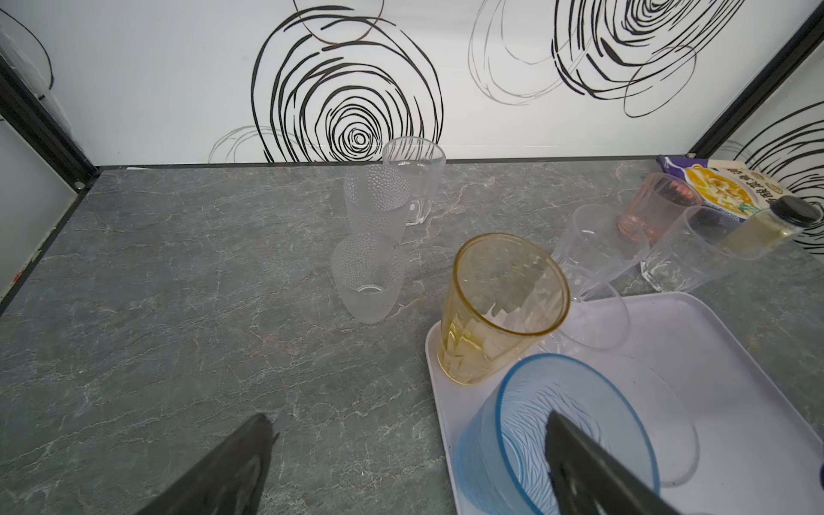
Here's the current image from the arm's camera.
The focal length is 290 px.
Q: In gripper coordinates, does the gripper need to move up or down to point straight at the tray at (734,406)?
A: Down.
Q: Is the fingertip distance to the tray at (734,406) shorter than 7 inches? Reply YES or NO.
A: NO.
